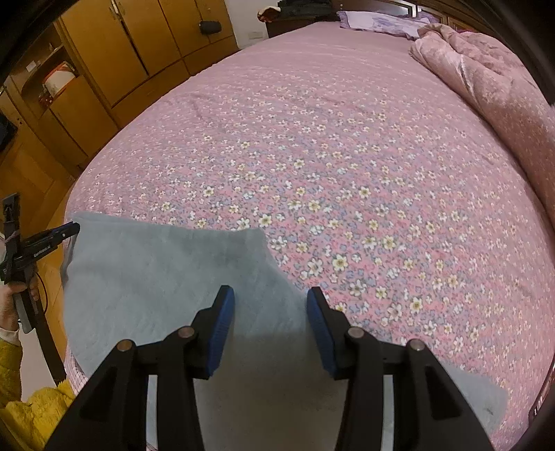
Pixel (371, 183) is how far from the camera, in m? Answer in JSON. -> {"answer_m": 0.174}
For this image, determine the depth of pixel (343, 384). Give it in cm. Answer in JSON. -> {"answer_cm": 10.3}
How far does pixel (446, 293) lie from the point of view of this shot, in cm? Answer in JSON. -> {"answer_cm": 11.7}
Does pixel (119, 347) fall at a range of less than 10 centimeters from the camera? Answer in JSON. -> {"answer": true}
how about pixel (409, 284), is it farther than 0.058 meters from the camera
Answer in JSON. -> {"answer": true}
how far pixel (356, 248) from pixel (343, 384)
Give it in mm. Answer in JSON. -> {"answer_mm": 97}
